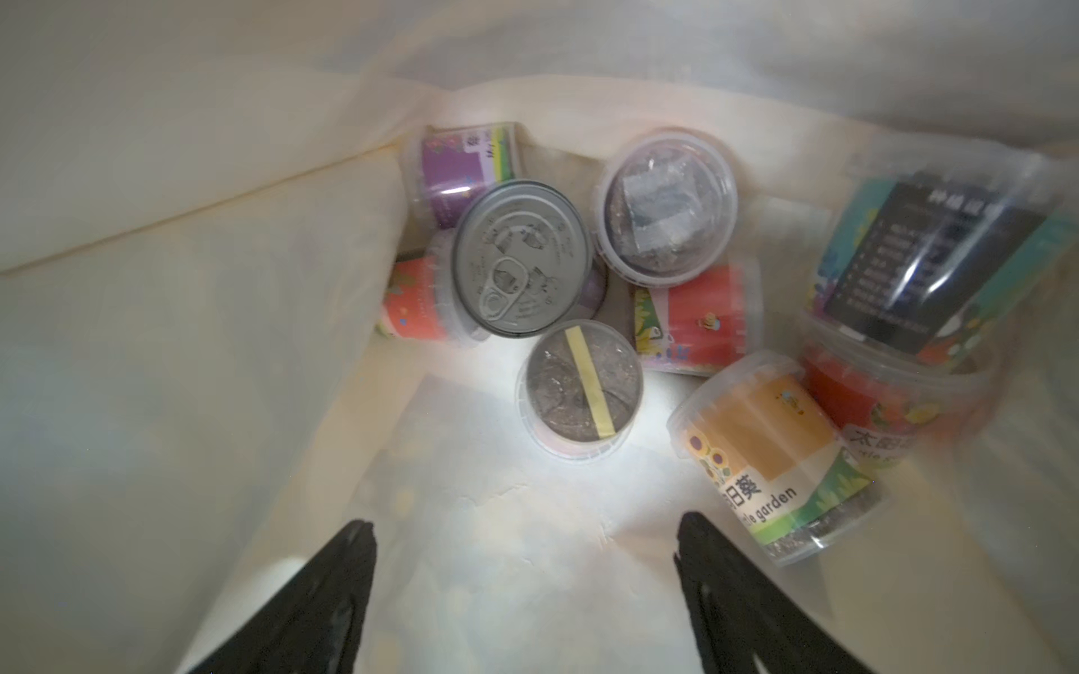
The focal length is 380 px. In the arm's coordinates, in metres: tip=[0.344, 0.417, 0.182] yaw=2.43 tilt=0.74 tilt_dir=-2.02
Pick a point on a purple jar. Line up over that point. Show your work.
Purple jar: at (460, 175)
Spot straight below the gripper: (582, 479)
Offset right in the picture ≈ -0.061 m
Offset up in the picture ≈ 0.158 m
Picture right, in the arm's axes = (cos(yaw), sin(yaw)) = (cos(2.43), sin(2.43)) = (-0.757, 0.653)
Picture up, in the arm's axes = (-sin(yaw), cos(yaw)) = (-0.653, -0.757)
Move = offset right · picture right + offset up · picture up = -0.061 · (-0.757, 0.653) + 0.158 · (-0.653, -0.757) = (-0.057, -0.159) m
Goal = tip + move = (0.344, 0.417) + (-0.057, -0.159) = (0.287, 0.258) m
Length of the move = √((-0.057)² + (-0.159)²) = 0.169 m
Lined up to begin with (within 0.02 m)? 0.169 ≥ 0.02, so no
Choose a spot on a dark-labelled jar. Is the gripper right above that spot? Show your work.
Dark-labelled jar: at (935, 250)
Spot straight below the gripper: (582, 479)
Offset right in the picture ≈ 0.127 m
Offset up in the picture ≈ 0.081 m
Picture right, in the arm's axes = (cos(yaw), sin(yaw)) = (cos(2.43), sin(2.43)) = (-0.757, 0.653)
Picture up, in the arm's axes = (-sin(yaw), cos(yaw)) = (-0.653, -0.757)
Move = offset right · picture right + offset up · picture up = 0.127 · (-0.757, 0.653) + 0.081 · (-0.653, -0.757) = (-0.149, 0.022) m
Goal = tip + move = (0.344, 0.417) + (-0.149, 0.022) = (0.195, 0.439) m
Length of the move = √((-0.149)² + 0.022²) = 0.151 m
Lined up (within 0.02 m)? 0.151 ≥ 0.02, so no
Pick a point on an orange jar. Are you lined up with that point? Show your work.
Orange jar: at (771, 450)
Spot straight below the gripper: (582, 479)
Offset right in the picture ≈ 0.084 m
Offset up in the picture ≈ 0.019 m
Picture right, in the arm's axes = (cos(yaw), sin(yaw)) = (cos(2.43), sin(2.43)) = (-0.757, 0.653)
Picture up, in the arm's axes = (-sin(yaw), cos(yaw)) = (-0.653, -0.757)
Move = offset right · picture right + offset up · picture up = 0.084 · (-0.757, 0.653) + 0.019 · (-0.653, -0.757) = (-0.076, 0.040) m
Goal = tip + move = (0.344, 0.417) + (-0.076, 0.040) = (0.268, 0.457) m
Length of the move = √((-0.076)² + 0.040²) = 0.086 m
Lined up (within 0.02 m)? 0.086 ≥ 0.02, so no
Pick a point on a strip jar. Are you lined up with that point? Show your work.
Strip jar: at (578, 387)
Spot straight below the gripper: (582, 479)
Offset right in the picture ≈ 0.004 m
Offset up in the picture ≈ 0.044 m
Picture right, in the arm's axes = (cos(yaw), sin(yaw)) = (cos(2.43), sin(2.43)) = (-0.757, 0.653)
Picture up, in the arm's axes = (-sin(yaw), cos(yaw)) = (-0.653, -0.757)
Move = offset right · picture right + offset up · picture up = 0.004 · (-0.757, 0.653) + 0.044 · (-0.653, -0.757) = (-0.032, -0.031) m
Goal = tip + move = (0.344, 0.417) + (-0.032, -0.031) = (0.312, 0.386) m
Length of the move = √((-0.032)² + (-0.031)²) = 0.045 m
Lined up (within 0.02 m)? 0.045 ≥ 0.02, so no
